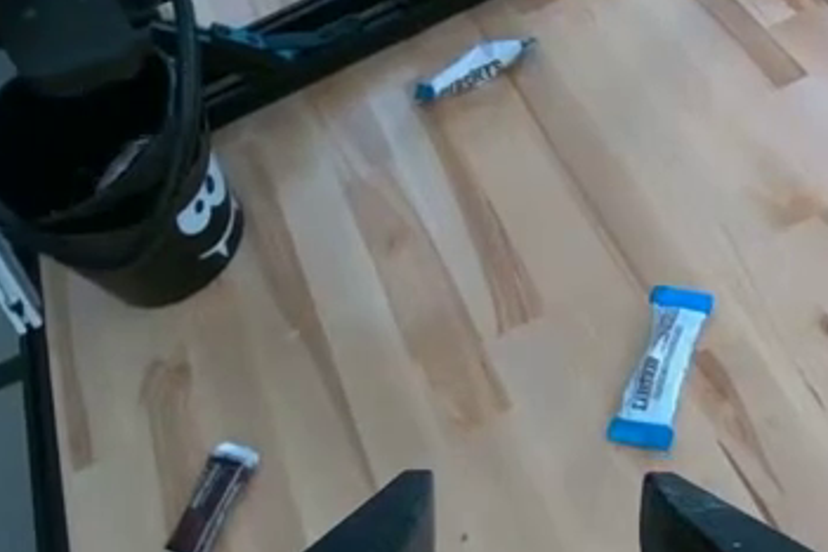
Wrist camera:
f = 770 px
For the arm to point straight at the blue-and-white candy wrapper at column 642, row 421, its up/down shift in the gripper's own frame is 10.0cm down.
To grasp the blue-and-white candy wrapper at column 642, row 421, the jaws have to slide right.
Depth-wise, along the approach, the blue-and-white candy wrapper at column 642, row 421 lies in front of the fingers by 27.3cm.
